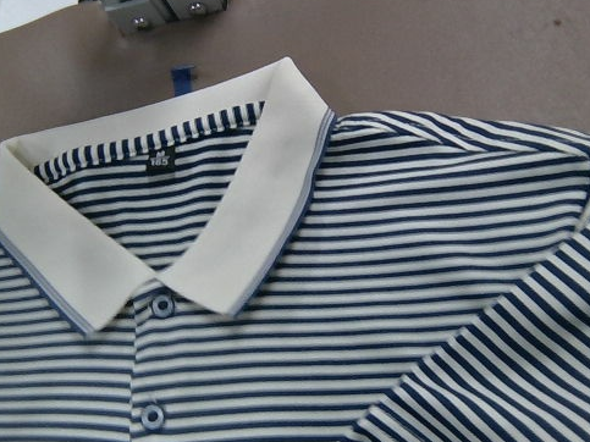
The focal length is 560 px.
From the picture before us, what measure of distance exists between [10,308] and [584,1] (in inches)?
12.53

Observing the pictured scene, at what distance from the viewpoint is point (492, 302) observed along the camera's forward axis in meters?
0.234

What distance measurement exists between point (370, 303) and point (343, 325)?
1.5 centimetres

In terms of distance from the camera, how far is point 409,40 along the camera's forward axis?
0.282 meters

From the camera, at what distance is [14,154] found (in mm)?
295

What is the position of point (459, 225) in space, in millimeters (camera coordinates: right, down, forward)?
(71, 2, 246)

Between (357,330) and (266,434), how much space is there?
0.191 feet

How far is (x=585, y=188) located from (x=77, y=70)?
27.1 cm

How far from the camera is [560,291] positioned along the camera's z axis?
215 mm

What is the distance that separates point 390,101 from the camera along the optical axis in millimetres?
276

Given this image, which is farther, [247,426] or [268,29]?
[268,29]

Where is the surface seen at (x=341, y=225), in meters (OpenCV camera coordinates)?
(0.021, 0.002, 0.259)

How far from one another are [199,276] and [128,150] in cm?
8.1

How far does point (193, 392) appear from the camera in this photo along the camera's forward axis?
247mm

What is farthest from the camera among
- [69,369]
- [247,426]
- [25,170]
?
[25,170]

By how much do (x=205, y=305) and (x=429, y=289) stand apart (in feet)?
0.322

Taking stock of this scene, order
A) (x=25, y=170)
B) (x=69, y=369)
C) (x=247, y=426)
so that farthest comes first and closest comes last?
(x=25, y=170) → (x=69, y=369) → (x=247, y=426)

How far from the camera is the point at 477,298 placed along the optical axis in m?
0.236

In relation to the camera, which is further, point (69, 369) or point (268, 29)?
point (268, 29)

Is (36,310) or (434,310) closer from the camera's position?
(434,310)

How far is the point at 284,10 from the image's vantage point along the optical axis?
304 millimetres

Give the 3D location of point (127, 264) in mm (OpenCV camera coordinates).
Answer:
(-81, 21, 273)

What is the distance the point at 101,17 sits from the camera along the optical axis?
0.331m
